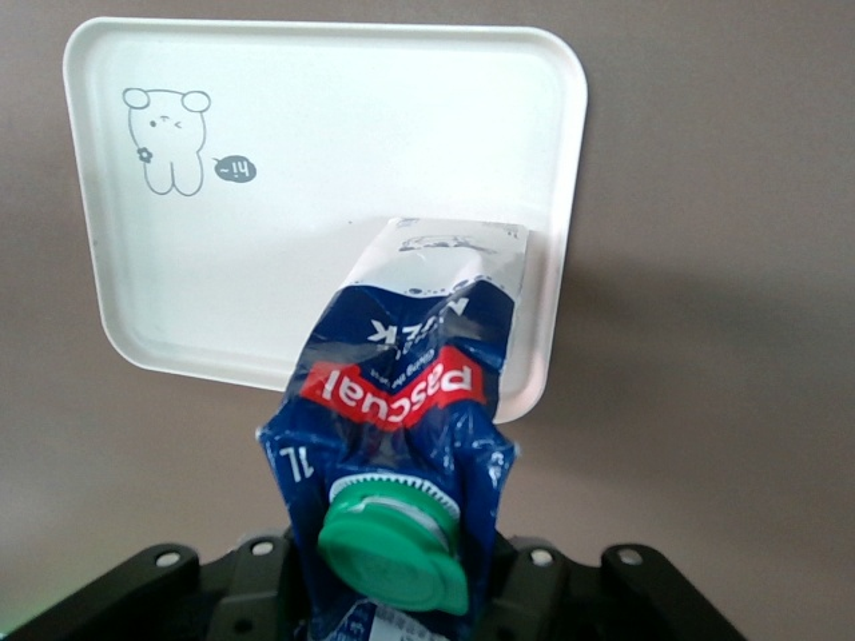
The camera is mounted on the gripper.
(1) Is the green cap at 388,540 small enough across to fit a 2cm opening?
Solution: No.
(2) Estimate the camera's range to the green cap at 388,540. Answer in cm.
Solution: It's about 10.8cm away.
